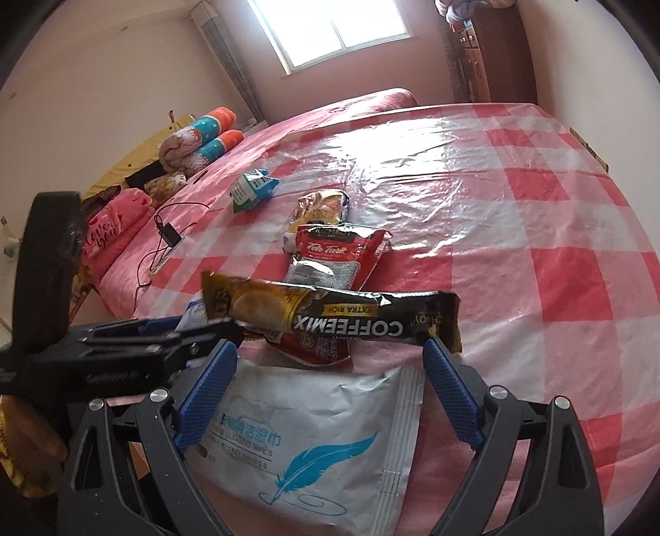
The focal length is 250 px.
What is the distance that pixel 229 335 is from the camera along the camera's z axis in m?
0.14

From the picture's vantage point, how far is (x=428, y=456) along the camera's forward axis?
0.09 metres

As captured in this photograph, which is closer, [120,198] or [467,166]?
[467,166]

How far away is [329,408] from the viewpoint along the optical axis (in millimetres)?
100

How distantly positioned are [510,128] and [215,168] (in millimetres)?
1539

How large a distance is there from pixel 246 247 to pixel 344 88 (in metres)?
2.68

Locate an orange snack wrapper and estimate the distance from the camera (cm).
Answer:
(322,206), 23.4 cm

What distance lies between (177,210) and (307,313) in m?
1.28

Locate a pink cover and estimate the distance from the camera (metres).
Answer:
[132,231], 1.304 metres

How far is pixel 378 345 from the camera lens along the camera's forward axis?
137 millimetres

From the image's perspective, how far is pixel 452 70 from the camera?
61.24 inches

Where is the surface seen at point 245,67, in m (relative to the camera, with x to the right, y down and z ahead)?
(-1.040, -2.456, 2.165)

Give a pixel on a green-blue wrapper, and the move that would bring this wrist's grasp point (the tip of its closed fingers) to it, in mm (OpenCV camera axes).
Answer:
(252,188), offset (-109, -151, 190)

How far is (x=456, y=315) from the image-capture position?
0.11 m

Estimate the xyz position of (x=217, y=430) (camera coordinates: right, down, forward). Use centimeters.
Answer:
(-6.4, 8.7, 11.1)

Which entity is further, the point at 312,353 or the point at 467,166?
the point at 467,166

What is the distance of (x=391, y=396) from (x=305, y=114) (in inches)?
77.29

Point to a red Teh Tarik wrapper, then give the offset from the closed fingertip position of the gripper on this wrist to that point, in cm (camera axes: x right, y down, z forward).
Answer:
[334, 256], offset (0.1, -4.8, 3.9)

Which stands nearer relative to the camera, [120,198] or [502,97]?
[502,97]

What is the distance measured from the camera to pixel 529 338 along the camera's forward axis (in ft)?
0.33

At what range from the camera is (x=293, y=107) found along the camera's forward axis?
97.68 inches

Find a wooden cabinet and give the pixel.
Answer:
[487,54]
